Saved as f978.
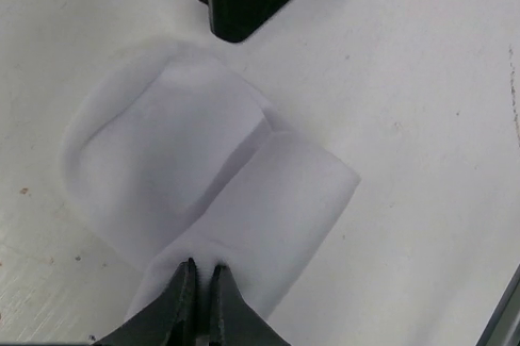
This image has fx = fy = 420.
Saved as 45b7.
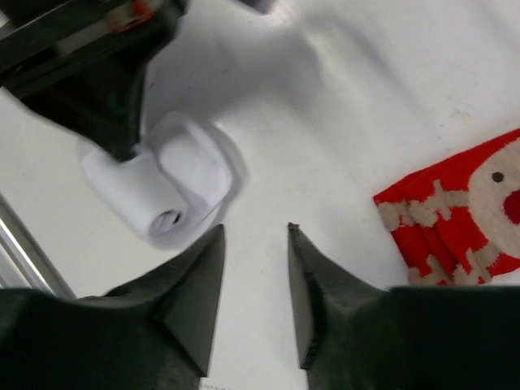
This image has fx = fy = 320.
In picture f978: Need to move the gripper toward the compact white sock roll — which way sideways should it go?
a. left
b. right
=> a. left
